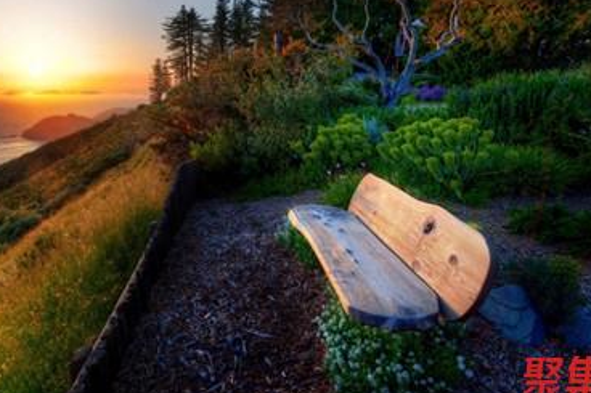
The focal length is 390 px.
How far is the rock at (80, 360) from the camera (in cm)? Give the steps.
Endpoints: (89, 345), (70, 380)
True size ≈ 21.8 cm
Size in the image = √((89 - 70)² + (380 - 345)²) = 40 px
Depth = focal length × true size / size in the image = 390 × 21.8 / 40 = 212.6 cm
